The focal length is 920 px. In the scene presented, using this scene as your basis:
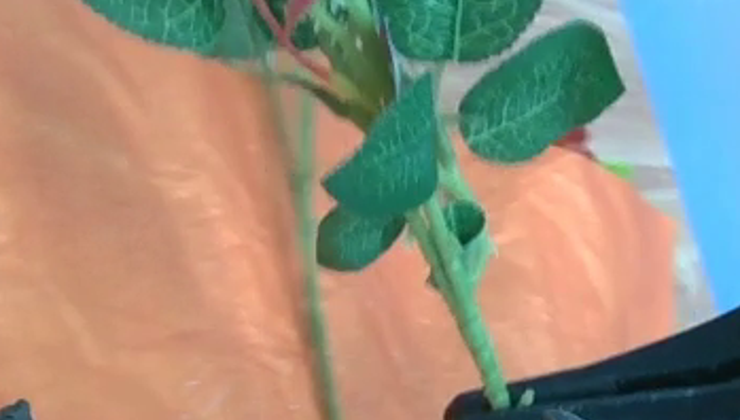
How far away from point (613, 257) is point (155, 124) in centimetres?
30.0

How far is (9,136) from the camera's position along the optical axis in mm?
306

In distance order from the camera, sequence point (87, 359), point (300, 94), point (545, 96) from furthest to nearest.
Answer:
point (300, 94) → point (87, 359) → point (545, 96)

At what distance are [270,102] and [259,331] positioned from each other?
0.110 meters

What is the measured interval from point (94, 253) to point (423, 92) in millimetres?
173

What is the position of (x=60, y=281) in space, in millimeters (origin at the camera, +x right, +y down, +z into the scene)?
(-105, 24, 303)

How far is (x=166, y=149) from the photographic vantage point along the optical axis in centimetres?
36.1

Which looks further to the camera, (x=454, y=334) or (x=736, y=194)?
(x=736, y=194)

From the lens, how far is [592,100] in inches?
8.28

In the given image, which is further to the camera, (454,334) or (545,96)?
(454,334)

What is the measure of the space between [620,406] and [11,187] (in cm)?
20.3

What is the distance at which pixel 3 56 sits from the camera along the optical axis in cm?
31.6

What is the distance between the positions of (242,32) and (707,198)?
0.738 meters

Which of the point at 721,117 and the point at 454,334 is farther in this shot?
the point at 721,117

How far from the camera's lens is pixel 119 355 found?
31.1cm

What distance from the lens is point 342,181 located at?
19.3cm

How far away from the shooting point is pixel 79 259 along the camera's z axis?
1.024 ft

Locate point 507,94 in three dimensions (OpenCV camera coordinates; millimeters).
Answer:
(30, -25, 209)

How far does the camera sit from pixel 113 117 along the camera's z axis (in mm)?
346

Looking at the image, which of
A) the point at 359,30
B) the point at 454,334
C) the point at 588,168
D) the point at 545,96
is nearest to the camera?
the point at 359,30

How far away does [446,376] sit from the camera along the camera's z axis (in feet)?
1.476

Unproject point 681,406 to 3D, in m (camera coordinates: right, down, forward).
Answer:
(0.078, 0.050, 0.234)

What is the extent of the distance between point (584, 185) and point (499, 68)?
0.348m
